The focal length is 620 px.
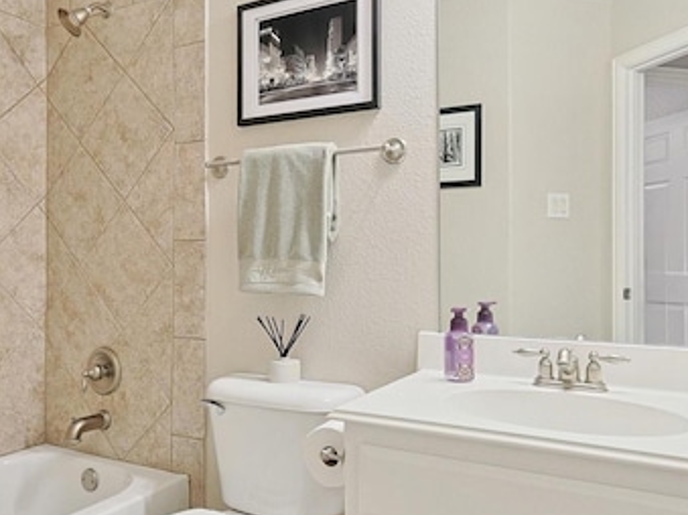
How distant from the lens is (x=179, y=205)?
2029 mm

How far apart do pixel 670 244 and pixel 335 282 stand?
84cm

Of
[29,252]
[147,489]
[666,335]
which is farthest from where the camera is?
[29,252]

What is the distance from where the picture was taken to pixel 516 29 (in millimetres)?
1632

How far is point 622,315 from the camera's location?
152 centimetres

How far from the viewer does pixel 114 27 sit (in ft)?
7.10

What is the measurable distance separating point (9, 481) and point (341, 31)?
6.09ft

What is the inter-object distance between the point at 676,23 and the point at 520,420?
0.96m

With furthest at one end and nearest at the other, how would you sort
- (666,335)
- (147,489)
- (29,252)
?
(29,252) → (147,489) → (666,335)

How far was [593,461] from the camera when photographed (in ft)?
3.34

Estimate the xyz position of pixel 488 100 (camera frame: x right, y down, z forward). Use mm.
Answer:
(363, -403, 1641)

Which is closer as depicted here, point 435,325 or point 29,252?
point 435,325

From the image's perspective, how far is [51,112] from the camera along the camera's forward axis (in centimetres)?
231

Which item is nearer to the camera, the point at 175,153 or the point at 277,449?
the point at 277,449

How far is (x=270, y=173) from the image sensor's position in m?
1.79

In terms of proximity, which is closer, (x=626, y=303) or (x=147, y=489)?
(x=626, y=303)

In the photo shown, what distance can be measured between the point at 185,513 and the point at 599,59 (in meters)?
1.49

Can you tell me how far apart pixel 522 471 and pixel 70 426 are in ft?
5.40

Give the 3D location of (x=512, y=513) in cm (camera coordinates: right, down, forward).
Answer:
(28, 43, 108)

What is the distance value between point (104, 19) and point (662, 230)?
1.91 metres

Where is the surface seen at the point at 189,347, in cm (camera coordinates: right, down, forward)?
(-51, 30, 201)

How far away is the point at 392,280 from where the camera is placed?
174cm

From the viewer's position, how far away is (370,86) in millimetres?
1735
